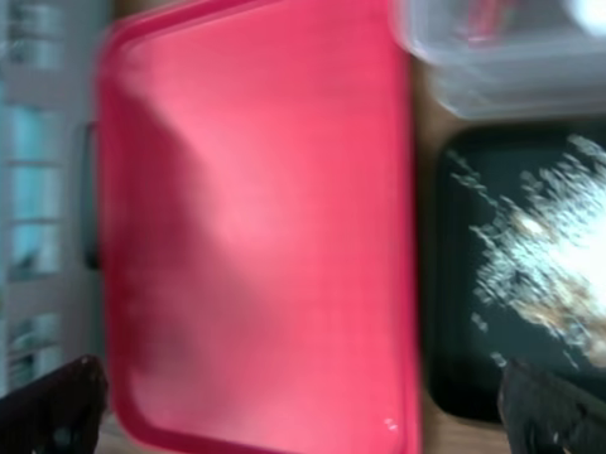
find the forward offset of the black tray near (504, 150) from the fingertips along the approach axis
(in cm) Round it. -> 20 cm.
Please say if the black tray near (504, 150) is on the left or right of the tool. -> Right.
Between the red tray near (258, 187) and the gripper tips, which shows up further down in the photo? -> The gripper tips.
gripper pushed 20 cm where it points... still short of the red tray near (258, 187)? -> Yes.
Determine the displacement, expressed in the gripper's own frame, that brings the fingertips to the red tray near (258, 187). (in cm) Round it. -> Left: 4 cm, down: 4 cm and forward: 26 cm.
